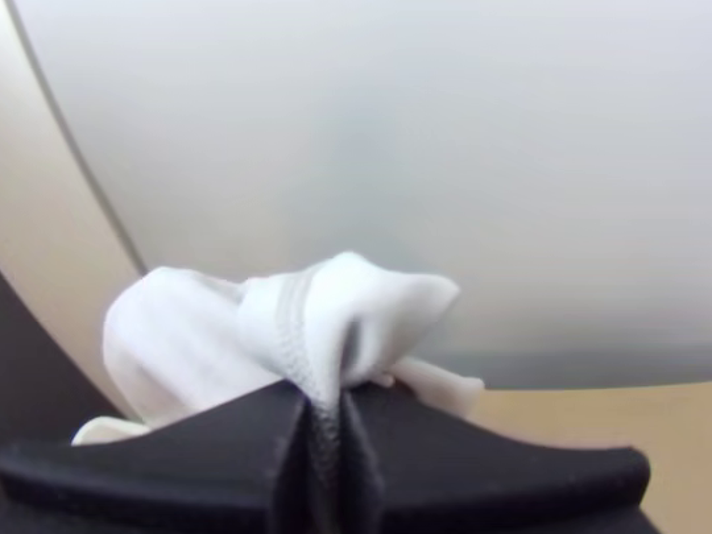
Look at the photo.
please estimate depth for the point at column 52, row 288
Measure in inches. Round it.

~35 inches

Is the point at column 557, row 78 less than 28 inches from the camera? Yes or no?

yes

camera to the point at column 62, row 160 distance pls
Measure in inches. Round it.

~25 inches

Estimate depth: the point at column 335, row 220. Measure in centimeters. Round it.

~60 centimeters

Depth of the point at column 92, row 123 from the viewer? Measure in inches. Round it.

~23 inches

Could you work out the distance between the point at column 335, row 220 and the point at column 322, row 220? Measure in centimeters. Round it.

~2 centimeters

